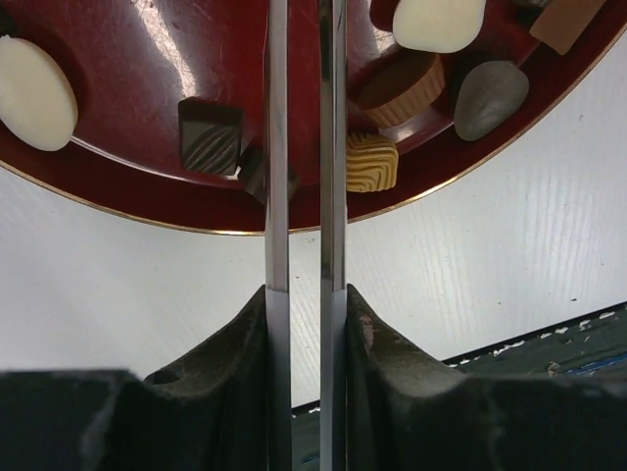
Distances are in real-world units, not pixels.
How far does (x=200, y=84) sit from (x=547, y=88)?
0.144 m

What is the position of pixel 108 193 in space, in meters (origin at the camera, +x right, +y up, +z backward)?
(-0.085, 0.017, -0.175)

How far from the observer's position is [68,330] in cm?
24.3

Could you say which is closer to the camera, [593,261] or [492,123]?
[492,123]

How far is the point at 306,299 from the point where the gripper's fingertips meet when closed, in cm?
10.9

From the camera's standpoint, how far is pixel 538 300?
0.288 metres

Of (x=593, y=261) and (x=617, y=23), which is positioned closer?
(x=617, y=23)

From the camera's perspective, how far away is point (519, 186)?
9.05 inches

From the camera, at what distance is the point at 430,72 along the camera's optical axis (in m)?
0.160

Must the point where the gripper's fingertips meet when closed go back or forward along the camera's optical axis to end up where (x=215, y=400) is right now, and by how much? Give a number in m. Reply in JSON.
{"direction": "back", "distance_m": 0.096}

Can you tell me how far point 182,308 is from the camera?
0.808ft

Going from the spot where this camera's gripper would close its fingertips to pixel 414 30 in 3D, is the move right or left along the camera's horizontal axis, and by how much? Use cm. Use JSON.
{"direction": "right", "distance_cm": 3.9}

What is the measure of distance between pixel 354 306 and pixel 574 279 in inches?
9.15

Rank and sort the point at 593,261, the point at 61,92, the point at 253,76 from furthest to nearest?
1. the point at 593,261
2. the point at 253,76
3. the point at 61,92

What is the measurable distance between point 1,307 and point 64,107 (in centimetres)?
13.6

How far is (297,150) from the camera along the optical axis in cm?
19.5

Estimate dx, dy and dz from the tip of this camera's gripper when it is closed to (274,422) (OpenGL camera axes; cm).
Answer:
(-0.8, -2.9, 4.1)

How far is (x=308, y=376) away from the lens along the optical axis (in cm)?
30.0

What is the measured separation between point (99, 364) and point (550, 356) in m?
0.325

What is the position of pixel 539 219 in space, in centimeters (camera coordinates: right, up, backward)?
(13.2, 0.9, -24.6)

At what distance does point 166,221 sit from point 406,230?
127mm

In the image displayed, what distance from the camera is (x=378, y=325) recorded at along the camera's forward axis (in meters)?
0.102

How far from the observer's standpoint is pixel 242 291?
24.6cm

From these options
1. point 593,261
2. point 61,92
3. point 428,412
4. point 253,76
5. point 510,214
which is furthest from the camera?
point 593,261

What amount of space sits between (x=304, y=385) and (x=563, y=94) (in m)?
0.239

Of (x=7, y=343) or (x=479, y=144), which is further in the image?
(x=7, y=343)

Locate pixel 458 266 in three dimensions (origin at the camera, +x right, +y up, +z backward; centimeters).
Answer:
(8.9, -1.9, -25.8)
